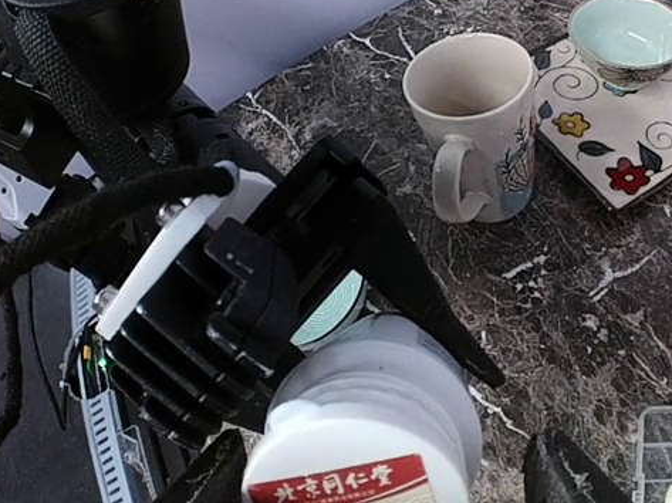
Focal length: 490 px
Left or right: which direction should I push the cream mug to close its gap with the photo's centre line?
Answer:
left
Which side edge, left or right, would the square floral plate at pixel 627,142 leave the frame through if it took the longest horizontal path out?
Answer:
left
